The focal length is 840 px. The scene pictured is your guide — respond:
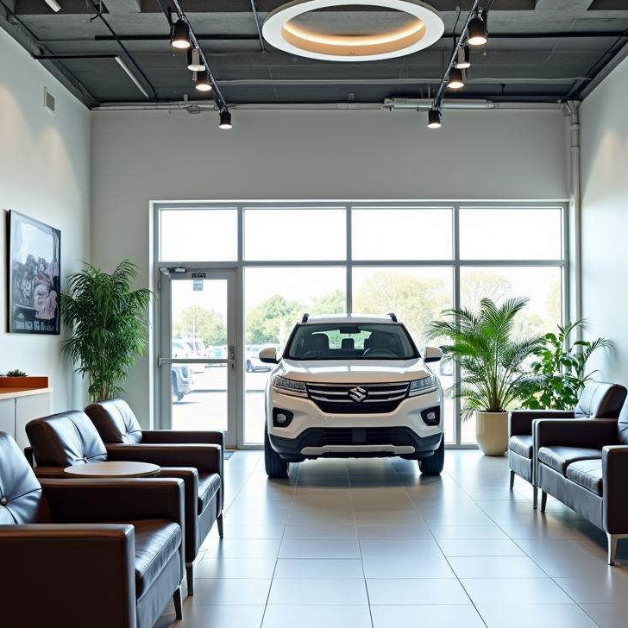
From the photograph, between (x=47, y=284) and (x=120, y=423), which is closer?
(x=120, y=423)

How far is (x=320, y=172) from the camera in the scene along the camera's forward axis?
10.00m

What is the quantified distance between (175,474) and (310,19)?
4252mm

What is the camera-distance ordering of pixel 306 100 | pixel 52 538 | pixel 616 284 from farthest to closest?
pixel 306 100 → pixel 616 284 → pixel 52 538

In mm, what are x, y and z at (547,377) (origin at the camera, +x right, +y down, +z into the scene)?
(2519, 684, 8981)

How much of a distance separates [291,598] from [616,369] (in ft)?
17.4

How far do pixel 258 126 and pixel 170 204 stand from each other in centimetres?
141

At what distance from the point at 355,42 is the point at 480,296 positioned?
440cm

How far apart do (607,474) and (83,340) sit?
19.9ft

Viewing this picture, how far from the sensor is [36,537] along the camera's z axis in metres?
2.73

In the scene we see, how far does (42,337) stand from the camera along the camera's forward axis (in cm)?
846

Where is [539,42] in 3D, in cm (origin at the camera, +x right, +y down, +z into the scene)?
(215, -259, 808)

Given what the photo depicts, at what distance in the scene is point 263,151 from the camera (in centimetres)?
1005

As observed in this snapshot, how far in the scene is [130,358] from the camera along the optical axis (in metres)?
9.33

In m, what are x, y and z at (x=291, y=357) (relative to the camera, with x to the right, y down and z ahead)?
(-0.21, 0.41, 7.83)

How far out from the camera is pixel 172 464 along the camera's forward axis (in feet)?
16.7

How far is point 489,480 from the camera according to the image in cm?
751

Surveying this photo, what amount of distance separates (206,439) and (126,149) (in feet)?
18.2

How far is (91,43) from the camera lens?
8287 millimetres

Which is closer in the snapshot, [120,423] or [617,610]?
[617,610]

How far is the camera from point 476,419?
9293 millimetres

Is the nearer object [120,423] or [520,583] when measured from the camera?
[520,583]

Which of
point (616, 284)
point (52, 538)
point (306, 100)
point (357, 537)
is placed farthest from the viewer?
point (306, 100)
